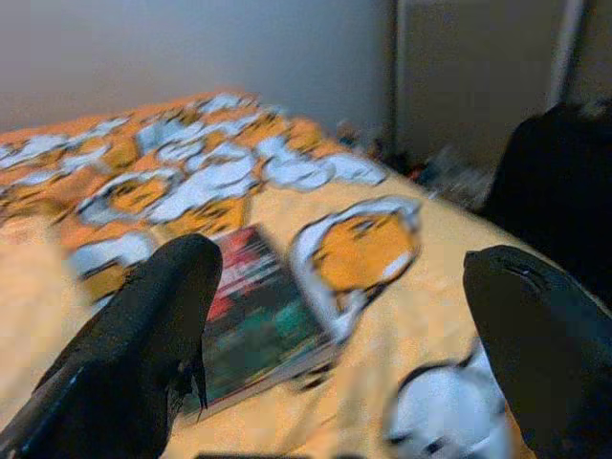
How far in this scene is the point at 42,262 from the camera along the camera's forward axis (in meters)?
0.407

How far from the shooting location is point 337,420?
0.286 metres

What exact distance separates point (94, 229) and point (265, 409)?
0.406 metres

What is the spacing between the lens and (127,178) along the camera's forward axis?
71.3cm

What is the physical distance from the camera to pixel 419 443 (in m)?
0.281

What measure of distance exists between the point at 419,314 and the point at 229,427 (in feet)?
0.600

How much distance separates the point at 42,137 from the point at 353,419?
1.097m

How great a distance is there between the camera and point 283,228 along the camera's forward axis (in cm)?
47.8

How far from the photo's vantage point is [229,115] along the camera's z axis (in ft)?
3.200

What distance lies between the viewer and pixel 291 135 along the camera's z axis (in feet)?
2.627

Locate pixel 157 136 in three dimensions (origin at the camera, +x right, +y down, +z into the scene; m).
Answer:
(-0.343, -0.208, 0.877)

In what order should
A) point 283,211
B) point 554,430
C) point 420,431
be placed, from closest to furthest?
point 554,430 < point 420,431 < point 283,211

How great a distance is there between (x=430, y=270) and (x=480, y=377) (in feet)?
0.380

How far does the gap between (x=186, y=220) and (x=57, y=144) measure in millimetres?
629

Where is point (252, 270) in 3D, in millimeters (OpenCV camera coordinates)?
(-57, 42, 397)

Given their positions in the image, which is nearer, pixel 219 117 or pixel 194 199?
pixel 194 199

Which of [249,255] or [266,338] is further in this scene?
[249,255]

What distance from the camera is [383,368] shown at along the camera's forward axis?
1.019 ft

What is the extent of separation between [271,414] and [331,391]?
0.048 metres

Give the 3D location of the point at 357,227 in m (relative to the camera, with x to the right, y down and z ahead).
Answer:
(0.056, -0.002, 0.462)

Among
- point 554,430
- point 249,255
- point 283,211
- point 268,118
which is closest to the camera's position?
point 554,430

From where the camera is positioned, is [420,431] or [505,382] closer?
[505,382]

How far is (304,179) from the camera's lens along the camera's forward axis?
0.603 metres
